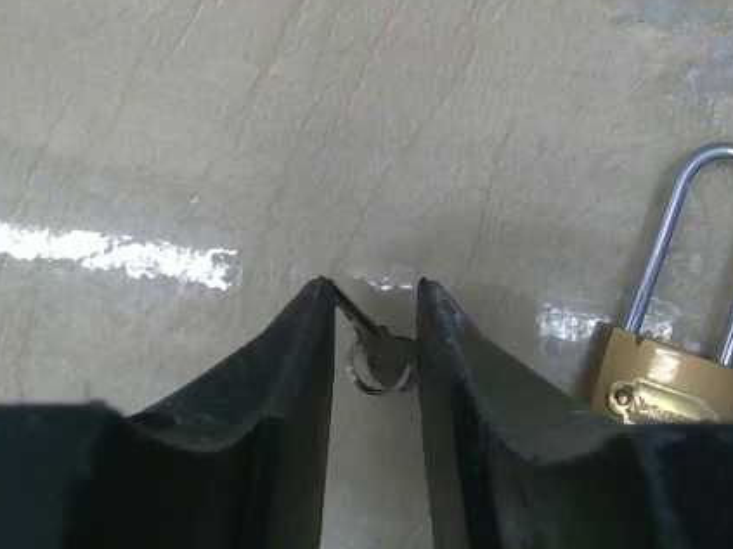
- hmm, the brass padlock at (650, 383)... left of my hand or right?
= right
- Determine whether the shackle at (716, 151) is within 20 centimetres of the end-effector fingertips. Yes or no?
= yes
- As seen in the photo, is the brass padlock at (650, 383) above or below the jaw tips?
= below
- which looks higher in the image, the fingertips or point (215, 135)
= point (215, 135)
